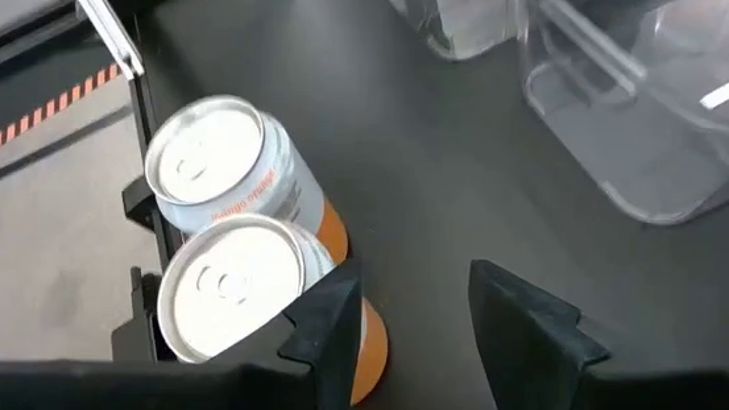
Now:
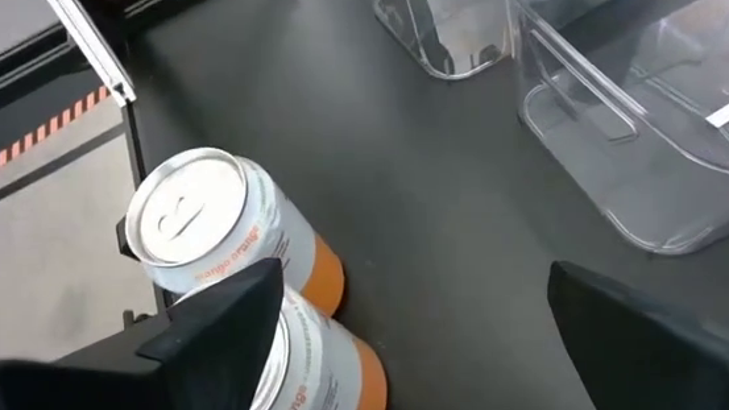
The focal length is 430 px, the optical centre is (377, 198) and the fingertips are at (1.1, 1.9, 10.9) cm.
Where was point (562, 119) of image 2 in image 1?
[565, 100]
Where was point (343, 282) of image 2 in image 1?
[347, 242]
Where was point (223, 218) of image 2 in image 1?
[240, 162]
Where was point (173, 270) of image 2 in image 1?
[190, 209]
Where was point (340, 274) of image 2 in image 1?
[344, 235]
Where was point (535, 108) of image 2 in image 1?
[538, 87]
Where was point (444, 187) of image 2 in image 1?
[447, 161]
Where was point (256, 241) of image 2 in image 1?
[271, 186]
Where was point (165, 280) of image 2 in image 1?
[181, 218]
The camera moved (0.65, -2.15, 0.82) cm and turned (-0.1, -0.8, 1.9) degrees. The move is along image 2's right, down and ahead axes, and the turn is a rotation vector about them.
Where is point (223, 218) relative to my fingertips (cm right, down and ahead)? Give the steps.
In image 1: (240, 162)
Lens distortion: small
Without the rotation = (240, 162) rotated by (0.1, 0.8, -1.9) degrees = (245, 166)
Shift in y = 166 - 218 = -52 px
Pixels from centre = 166 - 198 = -32 px
Depth = (focal length * move down - pixels from centre * move ahead) / shift = (430 * (-2.15) - (-32) * 0.82) / (-52) = (-924.5 - (-26.24)) / (-52) = -898.26 / (-52) = 17.3 cm
Right of the camera = (x - centre x) * depth / focal length = (223 - 377) * 17.3 / 430 = -6.2 cm
Down from the camera = (y - centre y) * depth / focal length = (218 - 198) * 17.3 / 430 = 0.8 cm
Offset = (right, down, depth) - fingertips = (-6.2, 0.8, 17.3) - (1.1, 1.9, 10.9) = (-7.3, -1.1, 6.4) cm
Between the fingers? no
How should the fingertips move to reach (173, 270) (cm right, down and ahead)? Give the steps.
In image 1: (190, 209)
Lens distortion: small
Without the rotation = (190, 209) rotated by (0.1, 0.8, -1.9) degrees = (198, 214)
Shift in y = 214 - 270 = -56 px
Pixels from centre = 214 - 198 = 16 px
Depth = (focal length * move down - pixels from centre * move ahead) / shift = (430 * (-2.15) - 16 * 0.82) / (-56) = (-924.5 - 13.12) / (-56) = -937.62 / (-56) = 16.7 cm
Right of the camera = (x - centre x) * depth / focal length = (173 - 377) * 16.7 / 430 = -7.9 cm
Down from the camera = (y - centre y) * depth / focal length = (270 - 198) * 16.7 / 430 = 2.8 cm
Offset = (right, down, depth) - fingertips = (-7.9, 2.8, 16.7) - (1.1, 1.9, 10.9) = (-9.0, 0.9, 5.8) cm
Between the fingers? no
